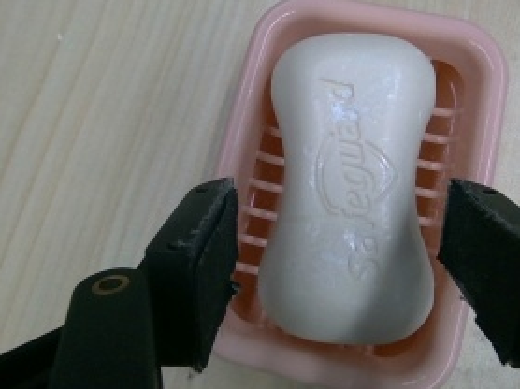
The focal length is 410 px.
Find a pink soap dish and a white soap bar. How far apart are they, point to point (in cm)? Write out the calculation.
Pink soap dish: at (391, 374), depth ~ 11.9 cm
White soap bar: at (345, 273), depth ~ 10.9 cm
Gap in the image plane ~ 3.5 cm
Depth gap = 11.9 - 10.9 = 1.0 cm
Distance = sqrt(gap in the image plane**2 + depth gap**2) = sqrt(3.5**2 + 1.0**2) = 3.6 cm
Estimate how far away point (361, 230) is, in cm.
11.0
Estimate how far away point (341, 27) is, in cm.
14.0
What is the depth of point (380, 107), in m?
0.115
